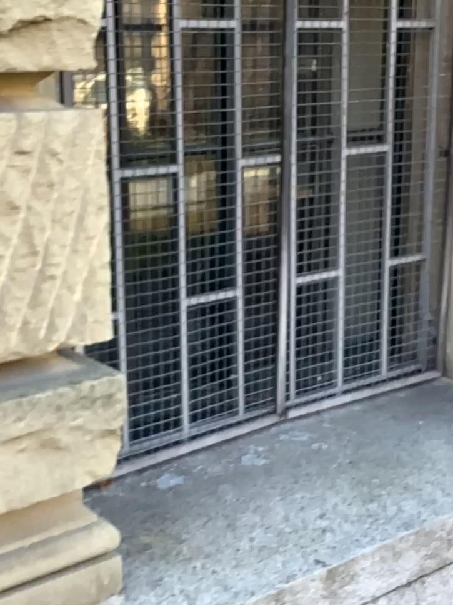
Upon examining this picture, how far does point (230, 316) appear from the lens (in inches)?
112

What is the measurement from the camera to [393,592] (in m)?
2.37

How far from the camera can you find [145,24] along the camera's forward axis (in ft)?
7.96

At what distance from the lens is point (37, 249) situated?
180cm

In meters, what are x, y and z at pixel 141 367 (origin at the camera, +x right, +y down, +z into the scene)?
(-0.22, 0.17, 2.62)

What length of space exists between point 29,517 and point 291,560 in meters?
0.61

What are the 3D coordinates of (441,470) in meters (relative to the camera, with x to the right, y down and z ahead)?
(0.57, 0.44, 2.68)

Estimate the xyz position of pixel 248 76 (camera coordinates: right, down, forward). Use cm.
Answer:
(6, -61, 271)

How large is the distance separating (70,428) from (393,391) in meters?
1.61

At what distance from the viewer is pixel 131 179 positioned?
8.11 ft

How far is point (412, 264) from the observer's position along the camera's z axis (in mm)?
3196

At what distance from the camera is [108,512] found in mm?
2420

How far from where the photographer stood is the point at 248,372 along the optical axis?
2.95 metres

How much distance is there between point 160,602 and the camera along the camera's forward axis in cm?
205
